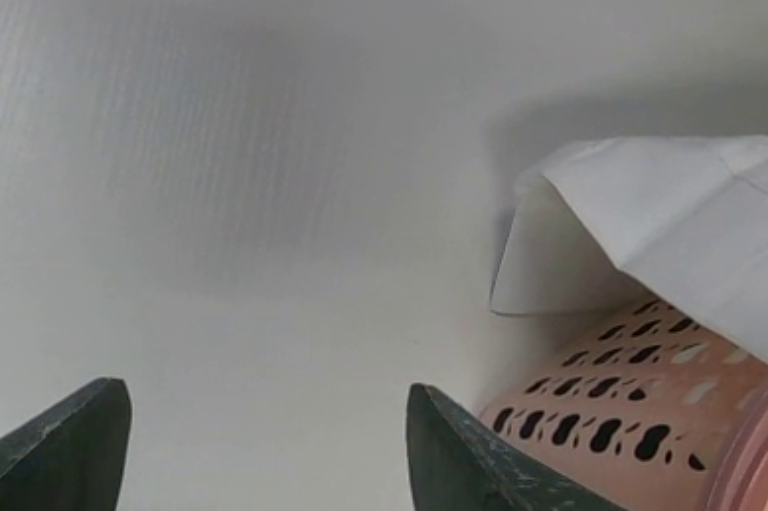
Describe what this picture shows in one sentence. Two dark gripper fingers are open over a plain pale surface, with a pinkish perforated container and a folded white sheet-like item at the right.
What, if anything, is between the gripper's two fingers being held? Nothing, the gripper is empty
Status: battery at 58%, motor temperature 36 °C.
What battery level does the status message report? The battery level is 58%.
Is the spot at (733, 241) on the gripper's right or left side? right
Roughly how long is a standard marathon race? About 42.2 kilometres
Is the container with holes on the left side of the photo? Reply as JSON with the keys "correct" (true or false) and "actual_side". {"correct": false, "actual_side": "right"}
Along the tool's pointing axis, how far past the tip is the spot at (733, 241)? 0.08 metres
